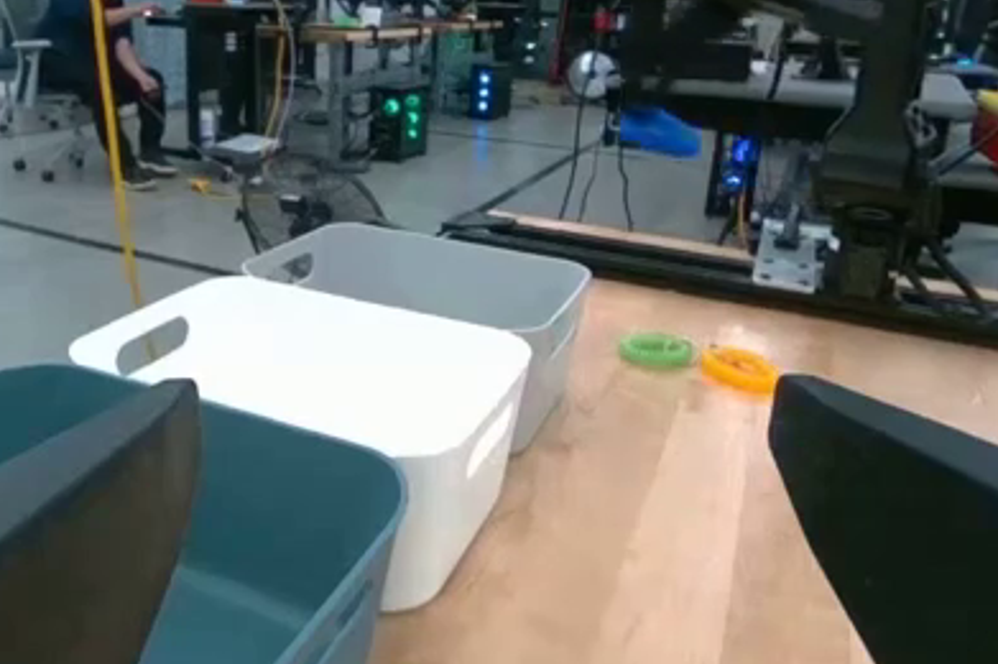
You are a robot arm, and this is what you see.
Distance of the teal bin at (261, 634) from the gripper fingertips in mm? A rough figure will do.
254 mm
Distance of the white bin at (391, 379) from the gripper fingertips in mm? A rough figure will do.
335 mm
